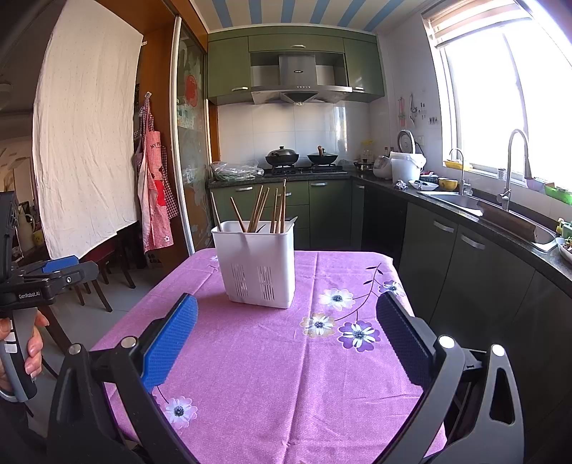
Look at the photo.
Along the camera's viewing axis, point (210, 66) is 157.0 cm out.
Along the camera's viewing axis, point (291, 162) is 202.7 cm out.
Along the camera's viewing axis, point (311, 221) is 202.6 cm out.
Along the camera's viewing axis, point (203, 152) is 178.0 cm out.
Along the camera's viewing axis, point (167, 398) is 21.4 cm out.
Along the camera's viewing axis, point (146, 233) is 121.9 cm out.
